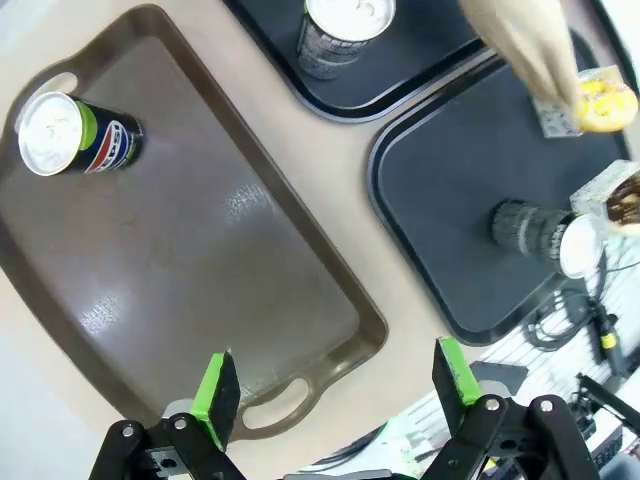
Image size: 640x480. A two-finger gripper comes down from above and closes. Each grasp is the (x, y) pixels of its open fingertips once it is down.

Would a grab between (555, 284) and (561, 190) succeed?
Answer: Yes

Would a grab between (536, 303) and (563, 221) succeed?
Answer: No

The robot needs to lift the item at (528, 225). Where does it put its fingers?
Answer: [[547, 280], [571, 197]]

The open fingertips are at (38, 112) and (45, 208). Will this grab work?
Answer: No

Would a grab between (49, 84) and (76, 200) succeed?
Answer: Yes

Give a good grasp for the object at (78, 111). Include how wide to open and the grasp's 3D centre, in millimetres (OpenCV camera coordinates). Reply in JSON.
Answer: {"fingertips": [[65, 188], [81, 81]], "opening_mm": 74, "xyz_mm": [-166, -74, 195]}

